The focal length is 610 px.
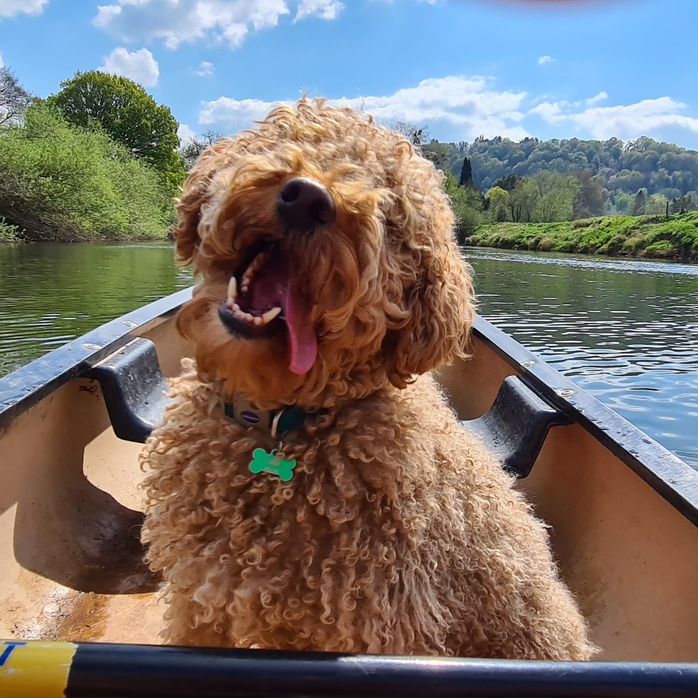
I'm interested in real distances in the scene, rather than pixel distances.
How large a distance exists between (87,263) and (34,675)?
21827mm

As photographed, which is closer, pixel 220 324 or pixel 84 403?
pixel 220 324

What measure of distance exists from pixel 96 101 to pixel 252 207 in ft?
174

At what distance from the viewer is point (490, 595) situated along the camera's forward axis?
1.86 meters

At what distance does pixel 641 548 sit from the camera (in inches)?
97.4

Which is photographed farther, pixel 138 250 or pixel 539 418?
pixel 138 250

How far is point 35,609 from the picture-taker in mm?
2537

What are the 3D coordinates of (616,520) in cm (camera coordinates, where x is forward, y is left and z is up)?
(270, -118, -76)

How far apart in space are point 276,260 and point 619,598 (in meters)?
2.04

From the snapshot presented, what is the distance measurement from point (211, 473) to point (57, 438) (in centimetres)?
166

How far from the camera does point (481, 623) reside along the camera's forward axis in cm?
186

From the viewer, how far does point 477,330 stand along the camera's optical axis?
15.9 feet

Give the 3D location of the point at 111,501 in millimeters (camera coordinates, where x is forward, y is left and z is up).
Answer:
(3391, 1319, -848)

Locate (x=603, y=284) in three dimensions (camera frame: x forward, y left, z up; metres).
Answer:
(19.39, -8.07, 2.04)

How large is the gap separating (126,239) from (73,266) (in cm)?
1616

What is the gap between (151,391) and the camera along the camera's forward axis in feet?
11.8

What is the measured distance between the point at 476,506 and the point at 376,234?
927 mm

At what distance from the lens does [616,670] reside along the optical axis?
1019mm

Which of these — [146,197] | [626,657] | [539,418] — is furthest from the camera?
[146,197]

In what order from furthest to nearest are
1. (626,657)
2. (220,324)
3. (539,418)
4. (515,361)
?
(515,361)
(539,418)
(626,657)
(220,324)

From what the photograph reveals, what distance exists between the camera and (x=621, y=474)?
2.68 metres

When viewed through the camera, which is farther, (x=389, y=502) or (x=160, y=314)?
(x=160, y=314)

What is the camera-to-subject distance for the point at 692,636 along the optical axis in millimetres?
2076
